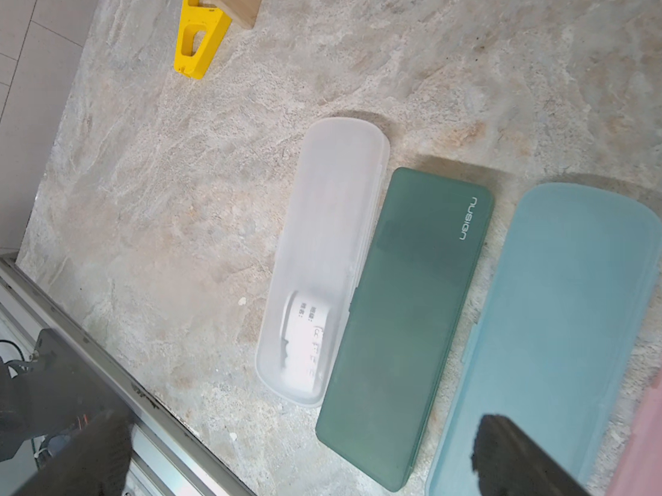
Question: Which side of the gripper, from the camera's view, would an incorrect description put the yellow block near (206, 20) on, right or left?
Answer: Right

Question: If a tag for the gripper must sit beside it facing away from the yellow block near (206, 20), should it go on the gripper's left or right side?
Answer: Right

